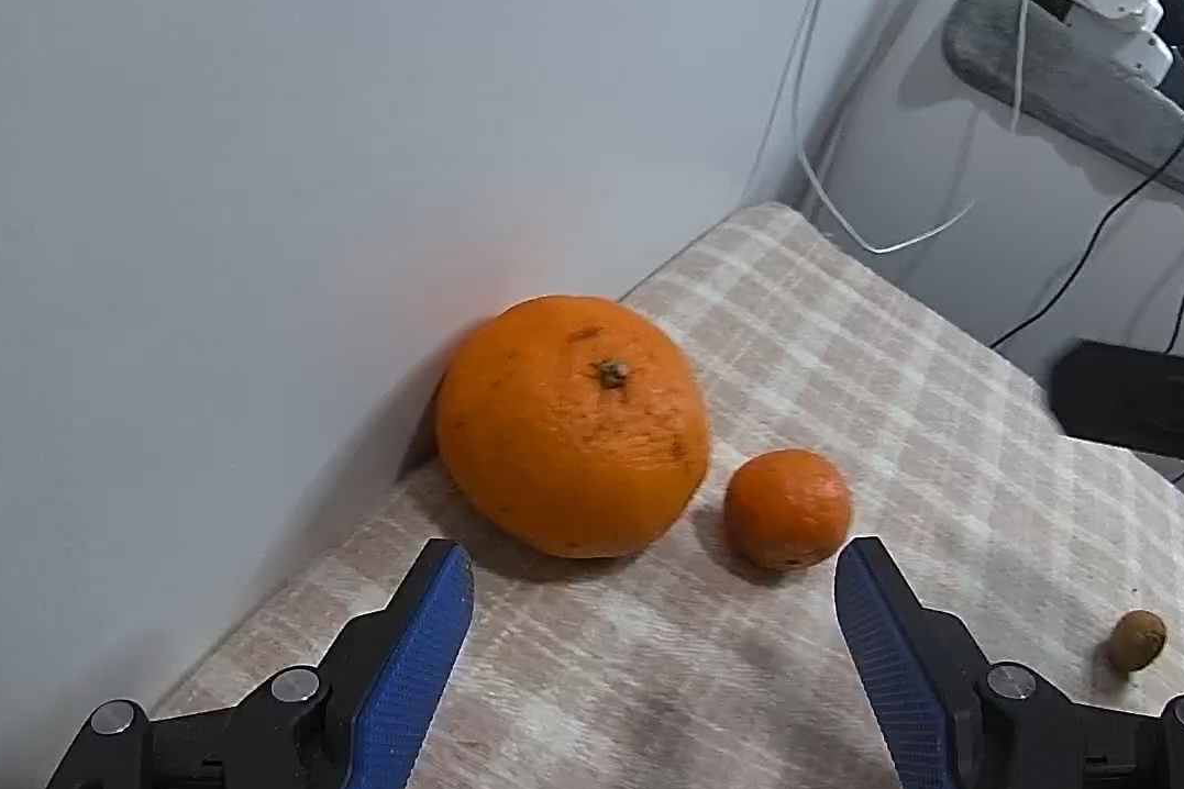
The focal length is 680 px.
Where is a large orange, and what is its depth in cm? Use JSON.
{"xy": [570, 424], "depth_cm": 15.2}
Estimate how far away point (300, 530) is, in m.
0.144
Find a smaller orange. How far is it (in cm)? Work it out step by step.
Location: (789, 509)
Endpoints: (723, 510), (851, 510)
Apparent size = 851 - 723 = 128 px
Real size ≈ 3.8 cm
Distance from the camera = focal length * real size / apparent size = 680 * 3.8 / 128 = 20.2 cm
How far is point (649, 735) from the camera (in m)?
0.148
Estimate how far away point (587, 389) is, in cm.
15.7
